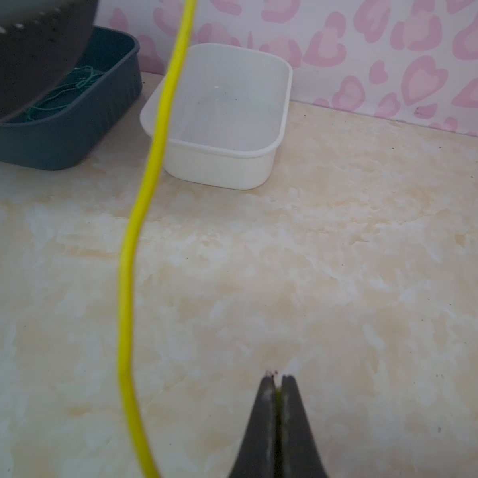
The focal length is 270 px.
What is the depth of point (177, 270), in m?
0.272
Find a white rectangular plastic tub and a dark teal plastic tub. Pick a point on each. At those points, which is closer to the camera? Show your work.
White rectangular plastic tub: at (234, 90), depth ≈ 46.0 cm
Dark teal plastic tub: at (50, 143), depth ≈ 29.2 cm
Depths: 29.2 < 46.0
Closer to the camera: dark teal plastic tub
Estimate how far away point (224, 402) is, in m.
0.214
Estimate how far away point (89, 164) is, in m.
0.337
